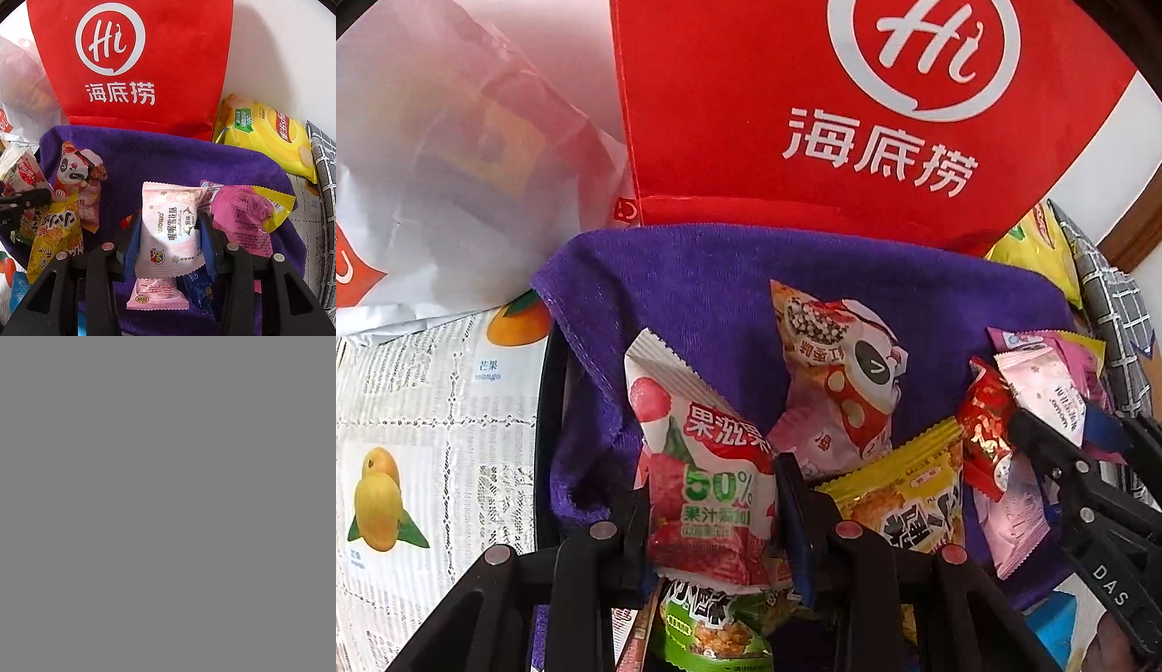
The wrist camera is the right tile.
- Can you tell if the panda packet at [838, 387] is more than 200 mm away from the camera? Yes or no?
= No
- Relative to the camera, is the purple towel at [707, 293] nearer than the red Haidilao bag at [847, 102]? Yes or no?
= No
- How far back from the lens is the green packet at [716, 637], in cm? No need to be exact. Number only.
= 8
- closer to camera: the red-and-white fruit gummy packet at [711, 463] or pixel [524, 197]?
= red-and-white fruit gummy packet at [711, 463]
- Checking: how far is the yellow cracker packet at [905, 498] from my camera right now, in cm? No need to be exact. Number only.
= 10
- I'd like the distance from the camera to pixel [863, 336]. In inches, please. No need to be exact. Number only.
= 5
